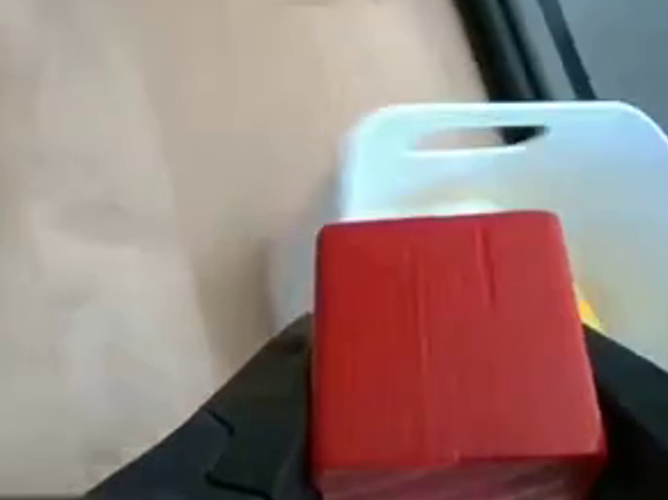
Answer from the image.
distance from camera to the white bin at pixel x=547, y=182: 292 millimetres
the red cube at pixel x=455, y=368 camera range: 77 millimetres
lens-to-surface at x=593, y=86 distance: 1746 millimetres
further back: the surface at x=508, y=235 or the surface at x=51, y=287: the surface at x=51, y=287
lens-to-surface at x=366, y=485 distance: 78 millimetres
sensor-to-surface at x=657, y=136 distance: 258 millimetres
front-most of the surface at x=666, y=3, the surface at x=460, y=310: the surface at x=460, y=310
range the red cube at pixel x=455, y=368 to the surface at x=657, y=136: 214 millimetres
